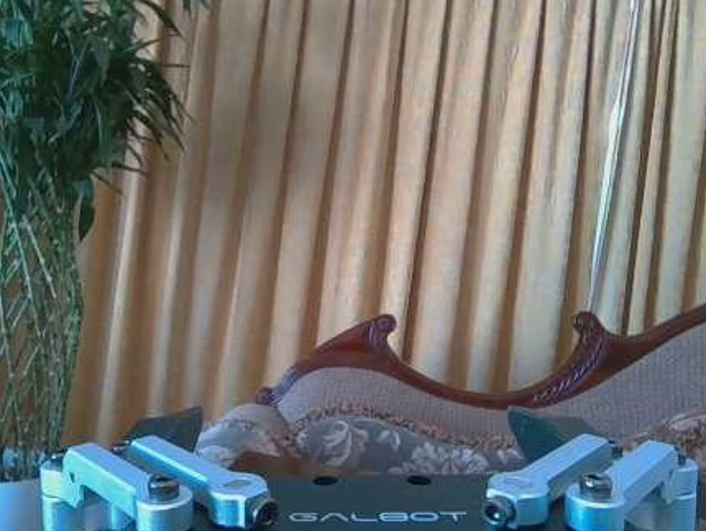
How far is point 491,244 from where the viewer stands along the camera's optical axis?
7.686 feet

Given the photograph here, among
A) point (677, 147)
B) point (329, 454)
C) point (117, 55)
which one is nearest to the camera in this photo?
point (329, 454)

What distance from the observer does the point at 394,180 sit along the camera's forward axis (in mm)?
2387

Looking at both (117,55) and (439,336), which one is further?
(439,336)

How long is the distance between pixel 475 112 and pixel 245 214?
0.922 meters

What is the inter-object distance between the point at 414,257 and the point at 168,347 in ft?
3.227

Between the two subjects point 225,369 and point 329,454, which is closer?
point 329,454

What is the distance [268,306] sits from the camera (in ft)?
8.032

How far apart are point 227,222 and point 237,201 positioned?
3.51 inches

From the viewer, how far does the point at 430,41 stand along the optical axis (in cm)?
237.2

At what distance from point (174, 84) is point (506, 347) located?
1.574m

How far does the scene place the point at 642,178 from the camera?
2319 mm

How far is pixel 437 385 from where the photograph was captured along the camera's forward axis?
1.826m

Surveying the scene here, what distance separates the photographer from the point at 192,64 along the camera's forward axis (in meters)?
2.436

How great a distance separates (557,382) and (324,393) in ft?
2.110

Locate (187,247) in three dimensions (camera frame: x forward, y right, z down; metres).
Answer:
(2.432, -0.628, -0.069)

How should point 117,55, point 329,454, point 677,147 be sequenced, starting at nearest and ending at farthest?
point 329,454, point 117,55, point 677,147

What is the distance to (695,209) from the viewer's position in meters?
2.332

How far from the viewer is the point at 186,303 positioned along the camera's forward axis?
2435mm

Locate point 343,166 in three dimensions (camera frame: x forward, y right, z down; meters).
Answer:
(2.410, -0.036, -0.366)

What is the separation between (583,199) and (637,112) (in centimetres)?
36.0

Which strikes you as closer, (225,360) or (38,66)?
(38,66)

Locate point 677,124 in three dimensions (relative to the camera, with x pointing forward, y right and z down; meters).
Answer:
(2.325, 1.142, -0.499)
